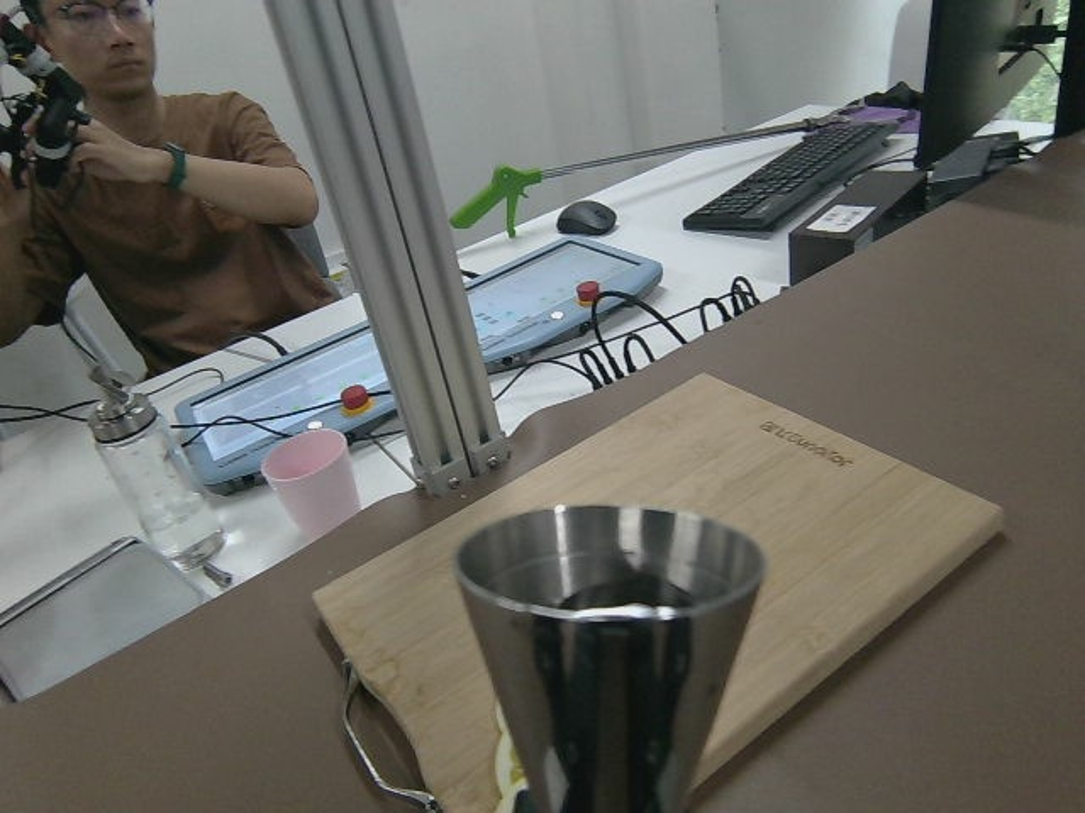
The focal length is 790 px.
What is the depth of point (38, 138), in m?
0.926
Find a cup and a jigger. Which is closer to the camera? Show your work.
Cup: at (307, 470), depth ~ 72.5 cm
Jigger: at (570, 636), depth ~ 15.3 cm
Comparison: 15.3 < 72.5
Closer: jigger
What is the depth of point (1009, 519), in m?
0.449
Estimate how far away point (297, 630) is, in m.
0.481
